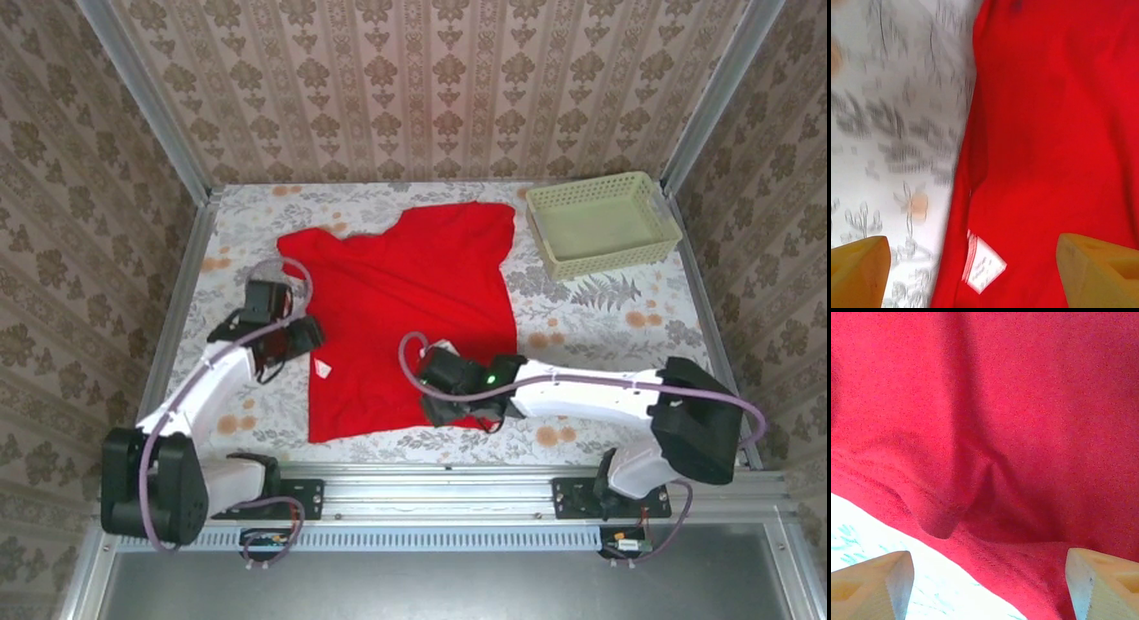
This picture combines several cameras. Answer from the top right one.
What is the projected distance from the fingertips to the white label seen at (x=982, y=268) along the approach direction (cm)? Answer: It's 4.6 cm.
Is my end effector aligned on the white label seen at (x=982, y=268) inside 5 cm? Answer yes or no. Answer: No
